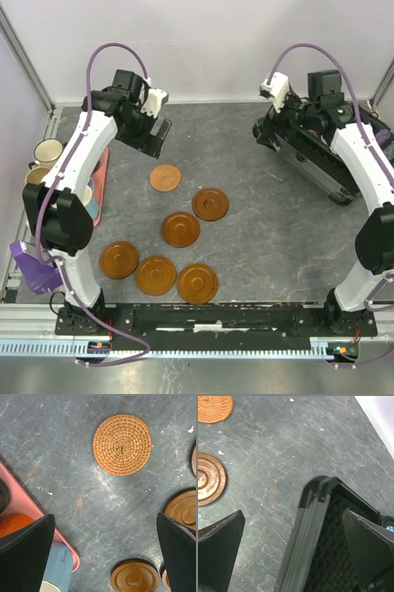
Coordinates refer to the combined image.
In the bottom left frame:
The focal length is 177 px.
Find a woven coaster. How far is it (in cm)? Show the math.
Pixel: (121, 444)
Edges: (121, 414), (121, 475)
Size in pixels = 475 - 414 = 61 px
Actual size ≈ 9.9 cm
Distance from the camera = focal length · actual size / size in pixels = 177 · 9.9 / 61 = 28.7 cm
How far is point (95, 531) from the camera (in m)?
0.361
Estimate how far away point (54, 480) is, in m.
0.322
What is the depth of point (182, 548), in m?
0.097
